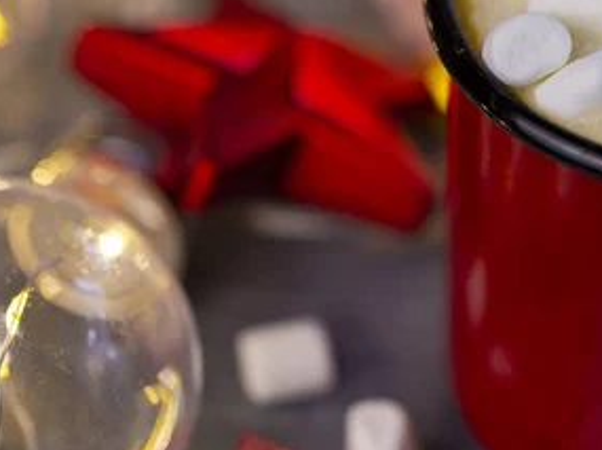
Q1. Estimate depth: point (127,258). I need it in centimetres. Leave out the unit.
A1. 34.2

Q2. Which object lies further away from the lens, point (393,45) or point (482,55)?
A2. point (393,45)

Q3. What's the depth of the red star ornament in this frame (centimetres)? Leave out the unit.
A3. 40.4

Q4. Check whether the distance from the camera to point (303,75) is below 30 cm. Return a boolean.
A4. false

